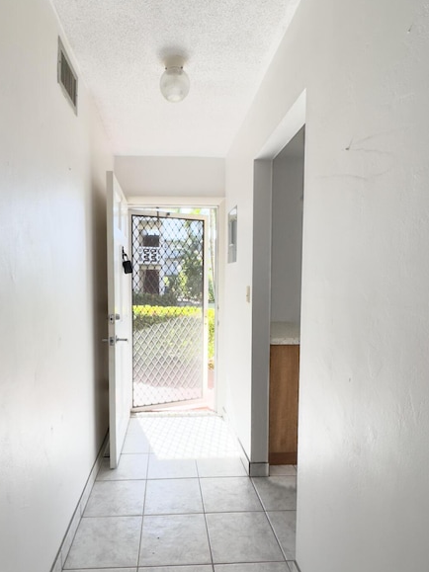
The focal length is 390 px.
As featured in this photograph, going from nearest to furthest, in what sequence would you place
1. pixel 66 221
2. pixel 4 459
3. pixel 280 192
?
pixel 4 459
pixel 66 221
pixel 280 192

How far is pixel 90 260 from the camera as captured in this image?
2.40m

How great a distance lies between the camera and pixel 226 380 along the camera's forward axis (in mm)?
3426

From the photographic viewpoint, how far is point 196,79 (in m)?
2.20

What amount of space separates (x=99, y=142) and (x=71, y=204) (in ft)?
3.20

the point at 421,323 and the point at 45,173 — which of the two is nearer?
the point at 421,323

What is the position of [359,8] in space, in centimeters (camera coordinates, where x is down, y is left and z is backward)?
(-74, -38, -113)

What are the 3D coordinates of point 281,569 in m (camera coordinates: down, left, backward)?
(1.23, -0.28, -1.68)

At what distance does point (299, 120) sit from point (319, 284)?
2.75ft

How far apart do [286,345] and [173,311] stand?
161cm

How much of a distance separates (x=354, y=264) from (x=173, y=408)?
3.12 m

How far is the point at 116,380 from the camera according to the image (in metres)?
2.52

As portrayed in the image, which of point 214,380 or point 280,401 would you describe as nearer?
point 280,401

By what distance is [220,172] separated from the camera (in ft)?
11.6

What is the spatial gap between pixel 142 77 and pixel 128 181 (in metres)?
1.37

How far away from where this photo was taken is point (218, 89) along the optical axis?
7.61ft

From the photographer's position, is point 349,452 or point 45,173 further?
point 45,173

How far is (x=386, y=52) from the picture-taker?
992mm

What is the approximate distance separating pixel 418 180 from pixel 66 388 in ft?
5.17

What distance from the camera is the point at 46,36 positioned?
1494 millimetres

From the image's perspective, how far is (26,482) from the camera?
1194 millimetres

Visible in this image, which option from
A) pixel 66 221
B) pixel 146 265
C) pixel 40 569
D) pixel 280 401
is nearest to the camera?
pixel 40 569

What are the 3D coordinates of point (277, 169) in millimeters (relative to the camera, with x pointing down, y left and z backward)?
(-880, -464, -3097)
